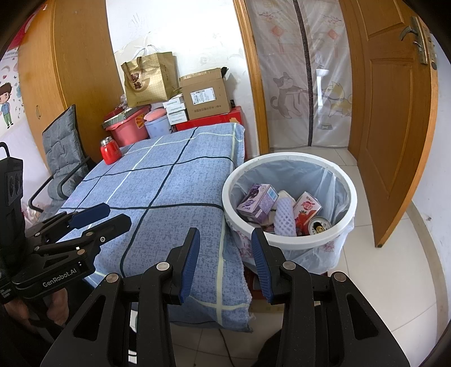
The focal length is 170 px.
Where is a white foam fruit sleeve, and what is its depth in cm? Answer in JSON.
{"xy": [285, 216], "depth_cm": 28.5}
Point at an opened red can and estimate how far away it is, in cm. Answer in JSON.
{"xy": [318, 226], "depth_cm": 25.4}
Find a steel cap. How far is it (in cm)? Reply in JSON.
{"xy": [107, 141], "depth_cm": 56.5}
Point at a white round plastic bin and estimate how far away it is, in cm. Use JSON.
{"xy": [287, 243], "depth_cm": 20.1}
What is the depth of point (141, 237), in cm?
25.5
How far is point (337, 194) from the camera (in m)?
0.291
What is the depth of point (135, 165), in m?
0.499
